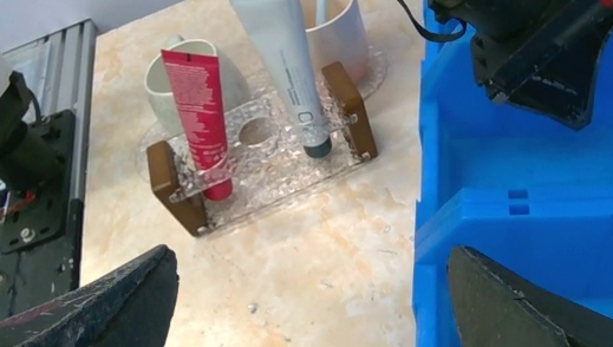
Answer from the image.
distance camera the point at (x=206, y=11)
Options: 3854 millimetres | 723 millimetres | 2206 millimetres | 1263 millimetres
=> 723 millimetres
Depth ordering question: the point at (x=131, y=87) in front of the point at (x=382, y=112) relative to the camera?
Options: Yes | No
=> No
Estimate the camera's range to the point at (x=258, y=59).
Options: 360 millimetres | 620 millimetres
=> 620 millimetres
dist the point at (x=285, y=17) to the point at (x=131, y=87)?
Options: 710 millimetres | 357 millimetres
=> 357 millimetres
